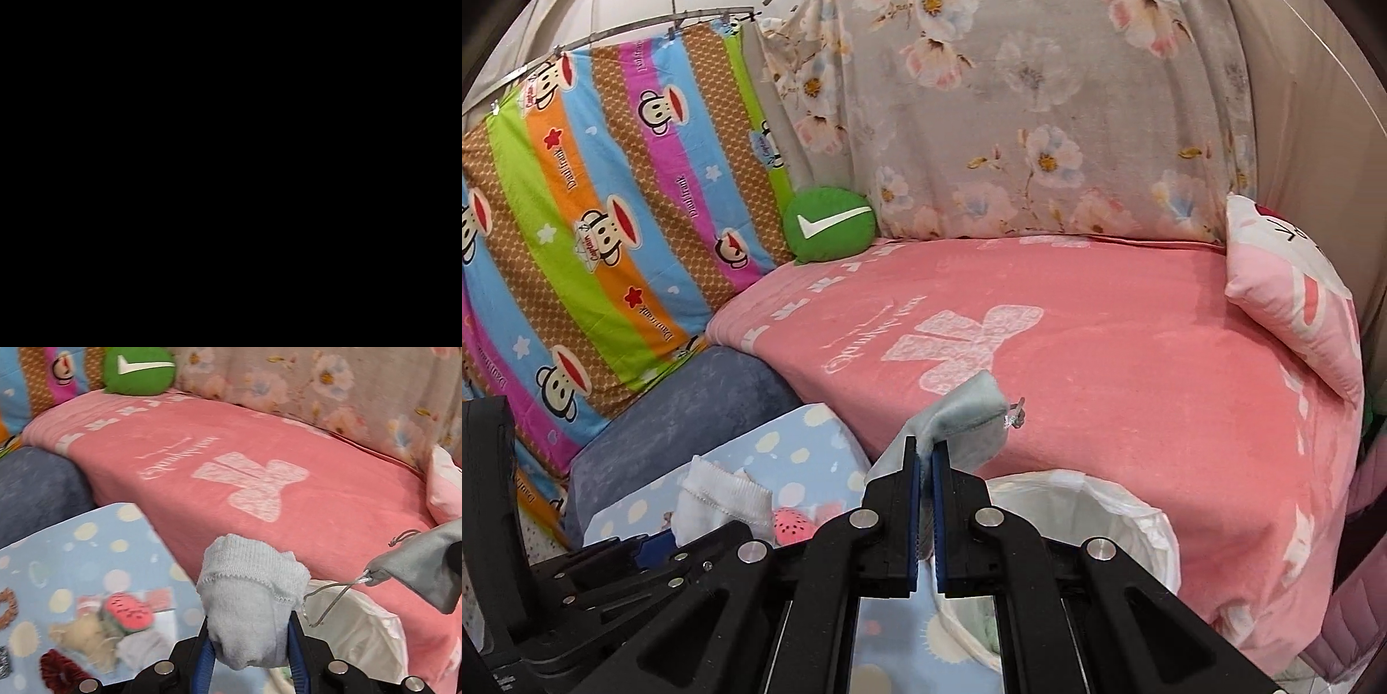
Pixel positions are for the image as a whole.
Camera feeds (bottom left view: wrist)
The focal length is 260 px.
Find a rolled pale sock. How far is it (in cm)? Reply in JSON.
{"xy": [249, 600], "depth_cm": 10.2}
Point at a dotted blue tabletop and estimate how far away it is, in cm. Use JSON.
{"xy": [90, 546], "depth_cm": 41.8}
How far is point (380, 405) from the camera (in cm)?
74.6
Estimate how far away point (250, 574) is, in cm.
10.5
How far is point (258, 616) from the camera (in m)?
0.101
